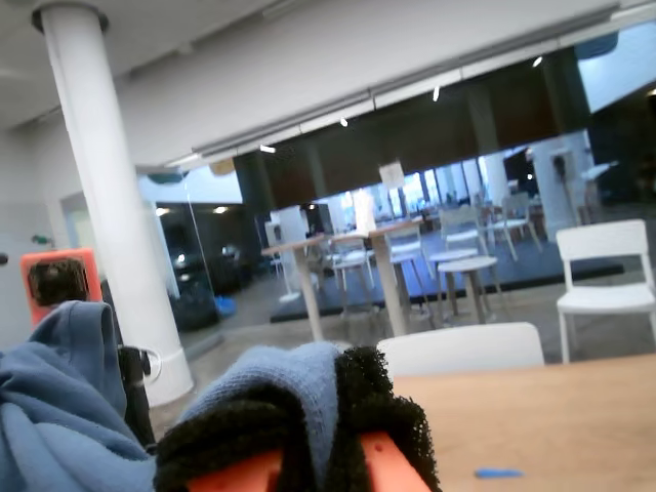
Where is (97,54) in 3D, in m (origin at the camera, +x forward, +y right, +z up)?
(2.319, -1.343, 1.267)

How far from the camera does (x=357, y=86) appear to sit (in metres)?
2.675

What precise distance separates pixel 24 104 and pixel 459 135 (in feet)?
12.495

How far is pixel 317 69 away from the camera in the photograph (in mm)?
2726

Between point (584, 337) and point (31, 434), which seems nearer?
point (31, 434)

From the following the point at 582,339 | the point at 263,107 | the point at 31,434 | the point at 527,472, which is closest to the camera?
the point at 31,434

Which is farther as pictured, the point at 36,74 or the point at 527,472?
the point at 36,74

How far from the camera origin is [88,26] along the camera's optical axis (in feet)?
7.440

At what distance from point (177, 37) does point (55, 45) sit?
0.892m

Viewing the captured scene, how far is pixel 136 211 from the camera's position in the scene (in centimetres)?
245.4

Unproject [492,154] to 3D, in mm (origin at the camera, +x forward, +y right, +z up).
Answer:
(2869, 1585, 745)

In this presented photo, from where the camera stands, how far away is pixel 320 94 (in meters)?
2.757

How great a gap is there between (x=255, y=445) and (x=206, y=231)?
12.349ft

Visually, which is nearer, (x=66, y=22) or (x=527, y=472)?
(x=527, y=472)

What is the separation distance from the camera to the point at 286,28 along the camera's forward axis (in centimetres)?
273.2

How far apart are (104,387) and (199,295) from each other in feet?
11.993

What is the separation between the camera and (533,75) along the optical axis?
106.21 inches

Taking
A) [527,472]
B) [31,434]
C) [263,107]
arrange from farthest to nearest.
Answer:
1. [263,107]
2. [527,472]
3. [31,434]

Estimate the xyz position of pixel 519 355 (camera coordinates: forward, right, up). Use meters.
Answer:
(0.856, 0.539, -0.270)

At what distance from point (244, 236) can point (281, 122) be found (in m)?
1.241

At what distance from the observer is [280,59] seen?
9.148 feet

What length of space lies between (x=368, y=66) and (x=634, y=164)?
7.129 ft

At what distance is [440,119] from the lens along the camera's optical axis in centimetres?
291.0
